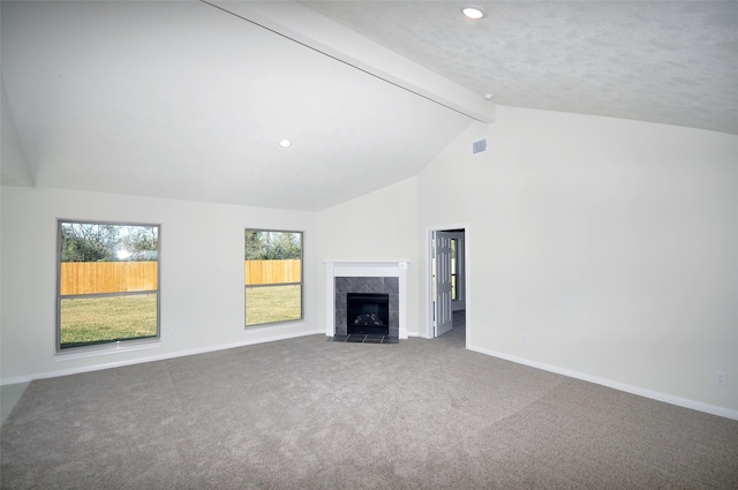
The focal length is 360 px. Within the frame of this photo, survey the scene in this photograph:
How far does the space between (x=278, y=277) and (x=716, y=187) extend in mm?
5942

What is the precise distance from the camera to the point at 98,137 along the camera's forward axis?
3.69 m

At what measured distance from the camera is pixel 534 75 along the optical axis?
3.21 metres

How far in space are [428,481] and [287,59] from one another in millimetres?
3482

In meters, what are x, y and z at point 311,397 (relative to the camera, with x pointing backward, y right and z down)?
(-3.81, -0.60, 1.59)

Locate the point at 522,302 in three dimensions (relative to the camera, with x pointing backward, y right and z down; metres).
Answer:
(-4.93, 2.09, 0.78)

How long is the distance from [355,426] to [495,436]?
1155 millimetres

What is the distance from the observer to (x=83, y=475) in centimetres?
247

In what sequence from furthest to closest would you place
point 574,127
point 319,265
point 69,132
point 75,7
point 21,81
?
1. point 319,265
2. point 574,127
3. point 69,132
4. point 21,81
5. point 75,7

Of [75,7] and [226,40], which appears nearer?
[75,7]

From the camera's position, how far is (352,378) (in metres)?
4.38

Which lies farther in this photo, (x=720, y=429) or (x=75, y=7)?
(x=720, y=429)

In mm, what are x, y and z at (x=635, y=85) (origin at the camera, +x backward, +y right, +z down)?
(-2816, 2066, -1232)

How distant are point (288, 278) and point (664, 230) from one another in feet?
18.0

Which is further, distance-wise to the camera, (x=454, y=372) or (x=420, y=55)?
(x=454, y=372)

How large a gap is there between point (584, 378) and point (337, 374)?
292cm

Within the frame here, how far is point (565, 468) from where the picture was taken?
2.51 metres

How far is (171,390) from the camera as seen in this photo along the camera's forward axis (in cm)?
402

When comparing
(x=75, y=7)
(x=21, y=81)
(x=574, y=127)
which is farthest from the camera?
(x=574, y=127)

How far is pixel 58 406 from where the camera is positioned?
3.62 meters

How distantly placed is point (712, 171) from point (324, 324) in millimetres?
5841

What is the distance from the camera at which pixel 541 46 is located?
256cm

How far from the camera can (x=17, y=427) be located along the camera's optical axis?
3182 mm
